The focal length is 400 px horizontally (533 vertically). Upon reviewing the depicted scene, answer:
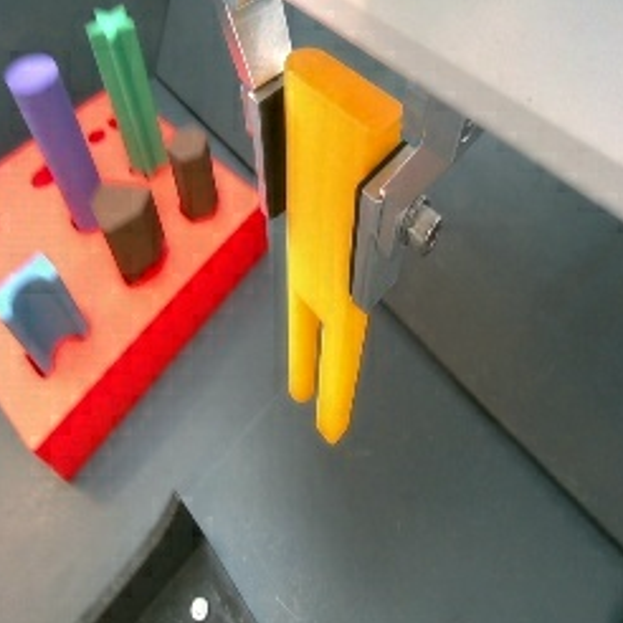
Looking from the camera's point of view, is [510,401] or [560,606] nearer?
[560,606]

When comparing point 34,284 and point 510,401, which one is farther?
point 510,401

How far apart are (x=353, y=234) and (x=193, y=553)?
22.0cm

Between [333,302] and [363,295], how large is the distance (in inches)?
0.99

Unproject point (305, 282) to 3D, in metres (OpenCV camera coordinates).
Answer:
(-0.003, -0.009, 0.166)

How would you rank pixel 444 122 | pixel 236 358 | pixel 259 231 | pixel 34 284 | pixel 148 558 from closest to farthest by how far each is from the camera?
pixel 444 122 → pixel 148 558 → pixel 34 284 → pixel 236 358 → pixel 259 231

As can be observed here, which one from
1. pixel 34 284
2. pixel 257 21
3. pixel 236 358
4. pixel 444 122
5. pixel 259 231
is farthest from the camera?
pixel 259 231

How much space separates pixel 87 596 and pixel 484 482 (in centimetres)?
29.0

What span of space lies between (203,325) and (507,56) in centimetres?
32.5

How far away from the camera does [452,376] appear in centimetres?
33.9

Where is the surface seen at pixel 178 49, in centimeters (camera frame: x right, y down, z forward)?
(-17.0, -25.2, 50.1)

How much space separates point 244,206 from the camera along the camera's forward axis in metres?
0.356

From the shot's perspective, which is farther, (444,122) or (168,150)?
(168,150)

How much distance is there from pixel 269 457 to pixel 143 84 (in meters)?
0.253

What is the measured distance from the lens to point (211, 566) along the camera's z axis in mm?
265

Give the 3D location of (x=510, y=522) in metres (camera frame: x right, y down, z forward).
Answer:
(0.145, 0.116, 0.287)

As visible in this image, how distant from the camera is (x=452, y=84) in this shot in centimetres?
7.2

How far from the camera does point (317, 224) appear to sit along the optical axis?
140mm

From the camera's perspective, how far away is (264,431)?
315mm

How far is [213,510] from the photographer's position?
0.288 metres

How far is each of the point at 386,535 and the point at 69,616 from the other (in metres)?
0.217

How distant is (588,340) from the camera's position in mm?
278

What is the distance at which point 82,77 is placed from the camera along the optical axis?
1.560ft
